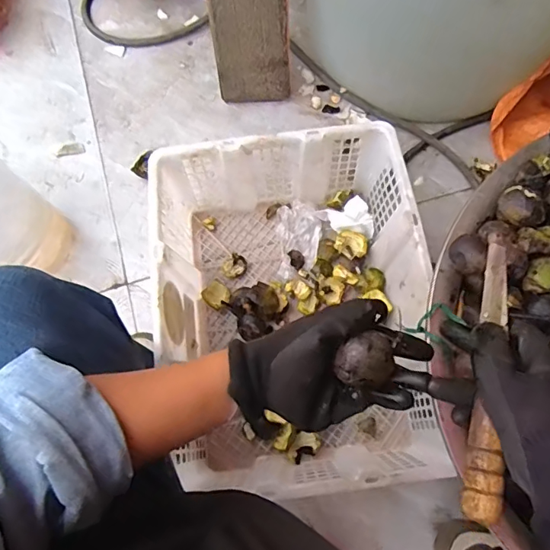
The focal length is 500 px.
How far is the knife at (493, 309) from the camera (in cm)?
36.8
